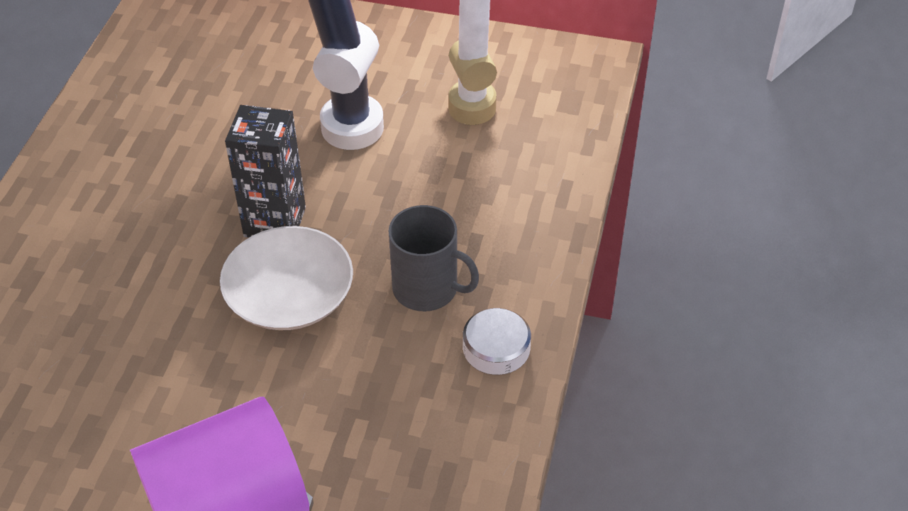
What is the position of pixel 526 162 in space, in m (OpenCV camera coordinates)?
(0.105, -0.134, 1.819)

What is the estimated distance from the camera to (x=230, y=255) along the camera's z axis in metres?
1.649

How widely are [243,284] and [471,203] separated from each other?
33.9cm

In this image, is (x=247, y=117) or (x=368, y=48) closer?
(x=247, y=117)

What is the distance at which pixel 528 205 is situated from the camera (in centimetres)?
176.3

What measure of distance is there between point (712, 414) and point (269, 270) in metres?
1.044

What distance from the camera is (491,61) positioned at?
1800 mm

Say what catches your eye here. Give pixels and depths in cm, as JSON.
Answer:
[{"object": "mug", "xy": [429, 271], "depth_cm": 158.1}, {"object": "box", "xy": [265, 169], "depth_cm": 161.5}]

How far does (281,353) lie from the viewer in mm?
1597

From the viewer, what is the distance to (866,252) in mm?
2633

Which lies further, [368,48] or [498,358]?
[368,48]

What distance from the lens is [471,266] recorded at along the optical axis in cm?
158.0

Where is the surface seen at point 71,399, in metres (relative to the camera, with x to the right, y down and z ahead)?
(-0.470, 0.176, 1.553)

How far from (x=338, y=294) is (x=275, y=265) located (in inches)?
4.25

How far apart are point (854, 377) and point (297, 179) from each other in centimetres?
126.5

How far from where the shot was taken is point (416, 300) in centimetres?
162.5

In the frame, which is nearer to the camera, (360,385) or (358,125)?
(360,385)

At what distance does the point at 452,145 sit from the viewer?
6.045ft
